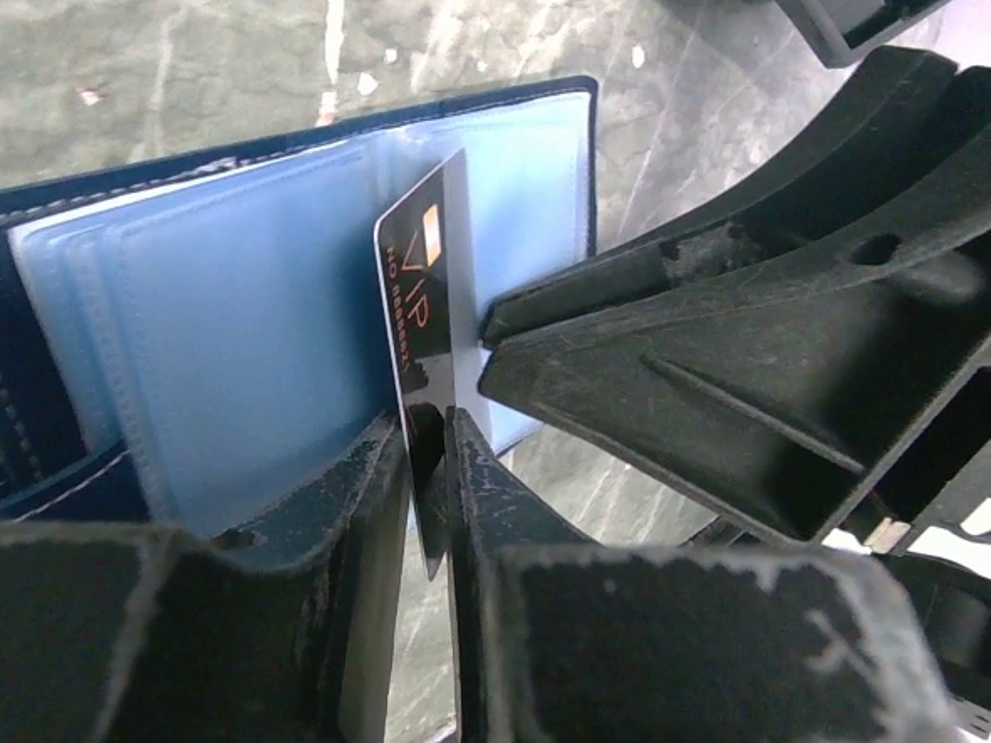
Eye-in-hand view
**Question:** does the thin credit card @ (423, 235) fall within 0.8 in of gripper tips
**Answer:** No

